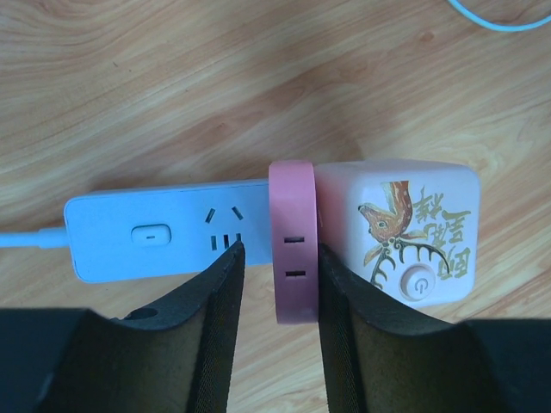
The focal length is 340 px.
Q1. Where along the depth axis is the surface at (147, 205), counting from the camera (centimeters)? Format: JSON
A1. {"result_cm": 16.0}

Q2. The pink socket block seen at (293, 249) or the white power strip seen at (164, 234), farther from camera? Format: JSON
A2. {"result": "white power strip"}

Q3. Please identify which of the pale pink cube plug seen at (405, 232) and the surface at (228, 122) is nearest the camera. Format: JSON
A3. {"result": "pale pink cube plug seen at (405, 232)"}

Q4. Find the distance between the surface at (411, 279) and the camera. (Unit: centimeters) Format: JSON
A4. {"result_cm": 12.6}

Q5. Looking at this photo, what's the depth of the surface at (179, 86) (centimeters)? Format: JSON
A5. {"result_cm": 17.8}

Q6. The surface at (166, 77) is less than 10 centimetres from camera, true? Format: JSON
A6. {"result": false}

